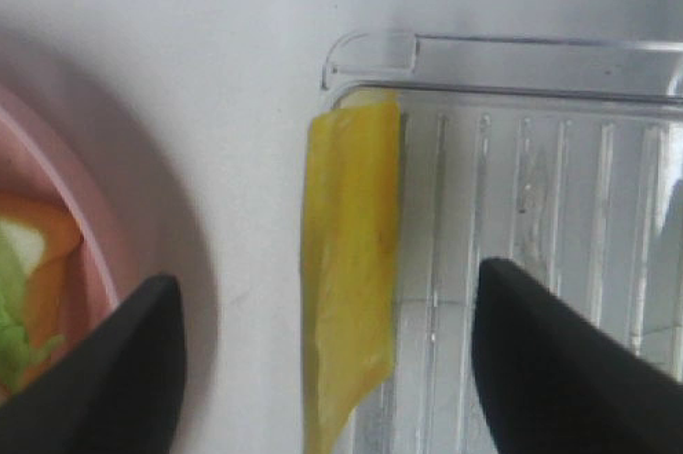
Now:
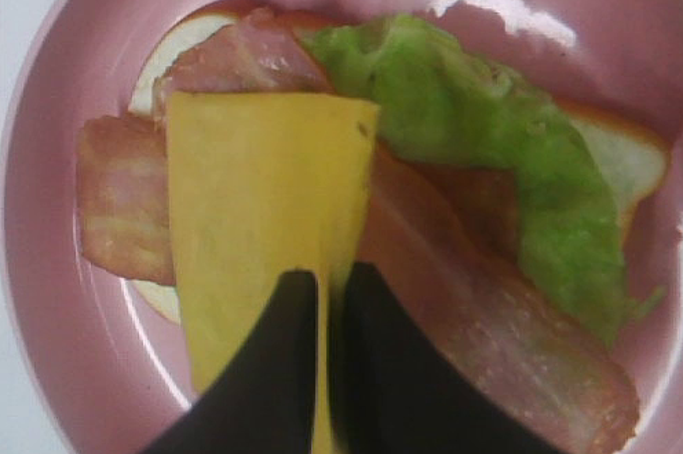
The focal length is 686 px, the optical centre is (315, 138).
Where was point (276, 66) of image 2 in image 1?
out of view
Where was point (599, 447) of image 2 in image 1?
out of view
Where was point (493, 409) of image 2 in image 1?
on the gripper
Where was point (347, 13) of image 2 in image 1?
out of view
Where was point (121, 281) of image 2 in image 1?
out of view
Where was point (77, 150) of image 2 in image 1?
out of view
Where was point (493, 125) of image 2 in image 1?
out of view
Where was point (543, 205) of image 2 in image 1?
out of view
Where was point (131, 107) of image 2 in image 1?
out of view
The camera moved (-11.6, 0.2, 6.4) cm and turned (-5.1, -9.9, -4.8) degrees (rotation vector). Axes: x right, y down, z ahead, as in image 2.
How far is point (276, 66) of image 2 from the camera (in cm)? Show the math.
Same point in image 1: out of view, so can't triangulate
Depth ≈ 16.1 cm
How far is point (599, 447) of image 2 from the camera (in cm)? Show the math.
Same point in image 1: out of view, so can't triangulate
Depth ≈ 14.9 cm
